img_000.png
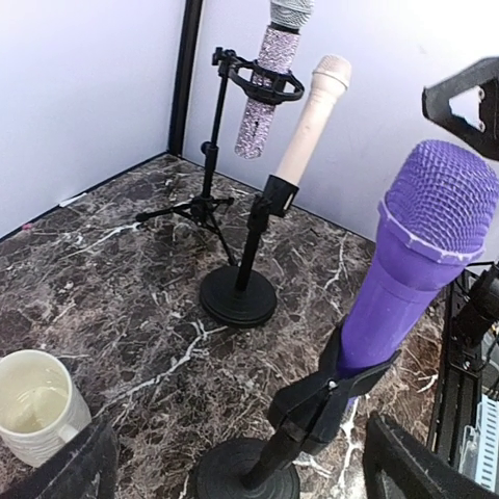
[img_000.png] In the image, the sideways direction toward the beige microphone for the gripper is right.
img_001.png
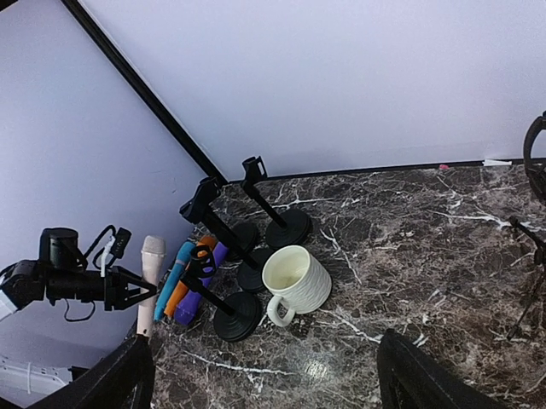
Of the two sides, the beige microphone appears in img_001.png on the left.
